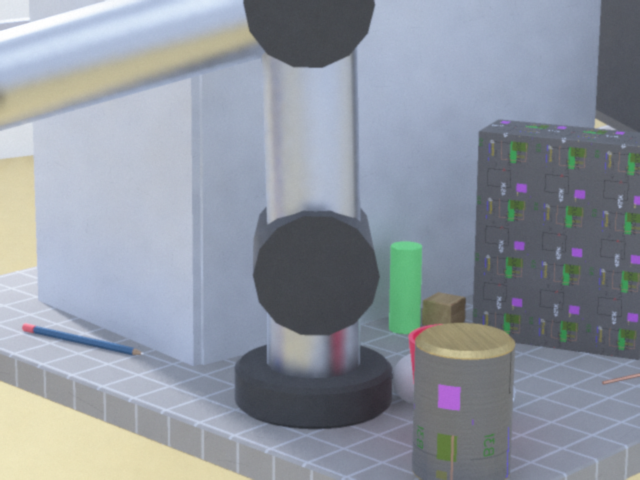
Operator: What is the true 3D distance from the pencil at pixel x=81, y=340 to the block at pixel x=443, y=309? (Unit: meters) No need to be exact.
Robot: about 0.3 meters
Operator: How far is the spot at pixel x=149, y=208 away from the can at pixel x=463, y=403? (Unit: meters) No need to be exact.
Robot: about 0.4 meters
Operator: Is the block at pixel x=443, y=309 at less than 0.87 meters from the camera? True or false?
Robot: false
